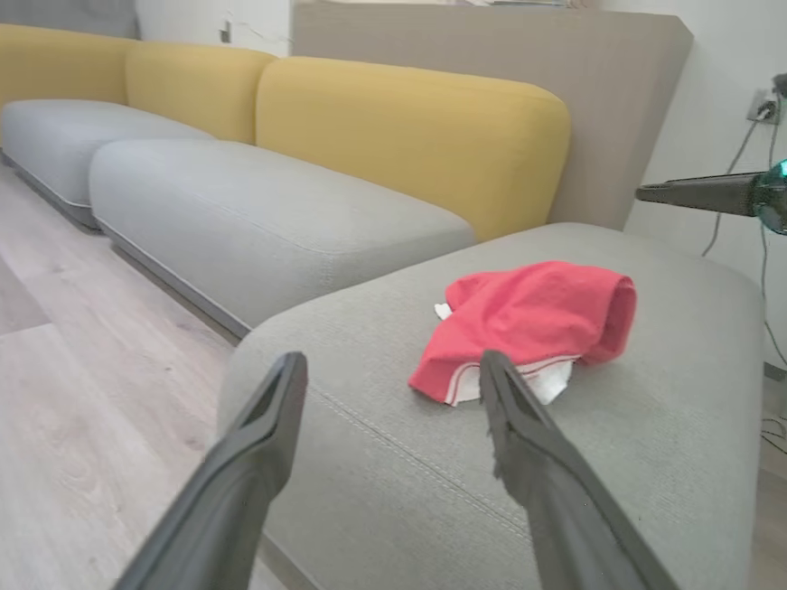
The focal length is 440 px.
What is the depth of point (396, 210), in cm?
106.7
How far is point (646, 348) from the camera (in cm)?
56.7
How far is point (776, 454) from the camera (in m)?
1.009
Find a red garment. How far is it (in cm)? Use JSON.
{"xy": [546, 313], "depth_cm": 41.7}
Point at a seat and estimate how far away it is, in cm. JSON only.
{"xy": [397, 522], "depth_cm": 38.2}
